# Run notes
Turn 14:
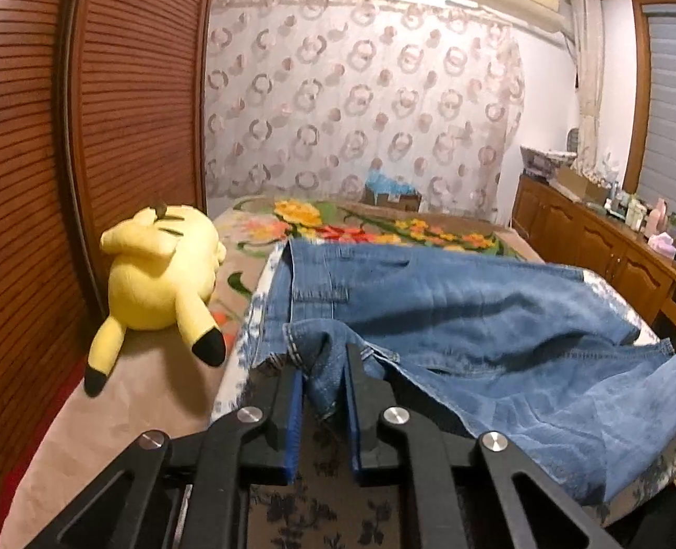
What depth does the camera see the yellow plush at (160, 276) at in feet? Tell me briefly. The depth is 1.7 ft.
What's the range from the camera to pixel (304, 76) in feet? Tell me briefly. It's 5.8 ft away.
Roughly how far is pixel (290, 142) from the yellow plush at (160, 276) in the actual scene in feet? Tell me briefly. ~5.6 ft
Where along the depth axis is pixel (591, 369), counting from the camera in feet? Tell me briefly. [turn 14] Somewhere near 0.9 ft.
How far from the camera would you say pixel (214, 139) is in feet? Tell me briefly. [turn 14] Maybe 6.5 ft.
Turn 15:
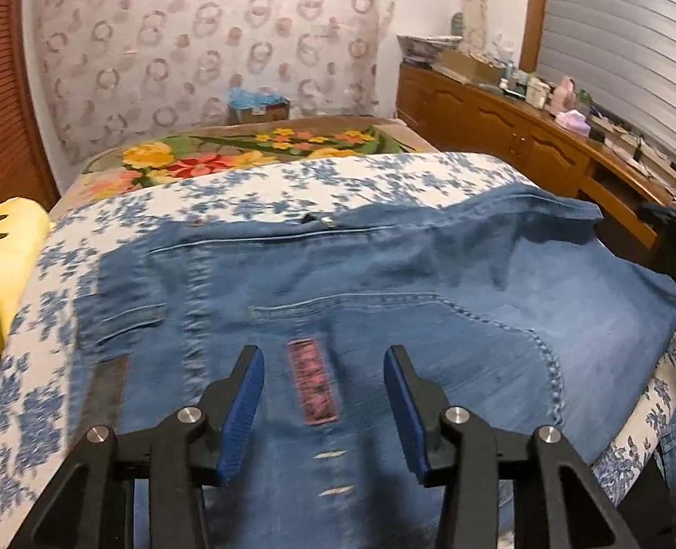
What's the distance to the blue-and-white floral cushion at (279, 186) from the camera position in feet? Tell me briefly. 1.1 ft, roughly.
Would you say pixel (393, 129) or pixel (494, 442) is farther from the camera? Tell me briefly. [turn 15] Pixel (393, 129) is the more distant one.
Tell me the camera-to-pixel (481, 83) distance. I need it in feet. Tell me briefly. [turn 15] Looks like 4.6 ft.
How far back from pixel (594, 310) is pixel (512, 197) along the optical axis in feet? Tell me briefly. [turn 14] It's 5.8 ft deeper.
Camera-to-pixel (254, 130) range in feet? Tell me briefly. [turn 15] The depth is 3.9 ft.
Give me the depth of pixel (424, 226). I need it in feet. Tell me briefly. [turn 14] 4.7 ft.
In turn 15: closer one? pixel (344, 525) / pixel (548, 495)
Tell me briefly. Pixel (548, 495), by the look of it.
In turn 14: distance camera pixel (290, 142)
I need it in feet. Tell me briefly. 6.5 ft, roughly.
